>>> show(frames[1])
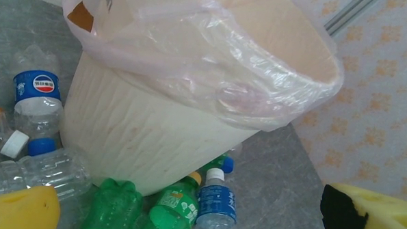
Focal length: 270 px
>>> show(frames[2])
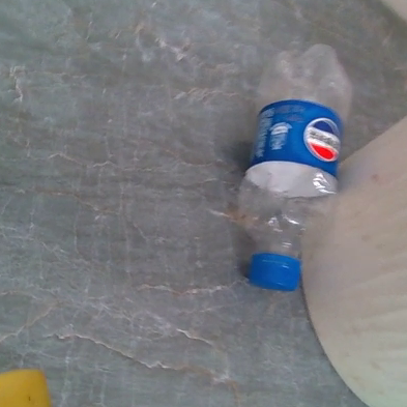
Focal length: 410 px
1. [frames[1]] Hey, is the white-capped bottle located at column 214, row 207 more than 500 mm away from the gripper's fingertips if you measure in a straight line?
No
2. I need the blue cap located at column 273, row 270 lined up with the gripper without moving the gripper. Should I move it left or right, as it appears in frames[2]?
Left
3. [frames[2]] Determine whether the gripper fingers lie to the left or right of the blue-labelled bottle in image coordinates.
Left
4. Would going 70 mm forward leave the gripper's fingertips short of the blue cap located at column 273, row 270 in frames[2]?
Yes
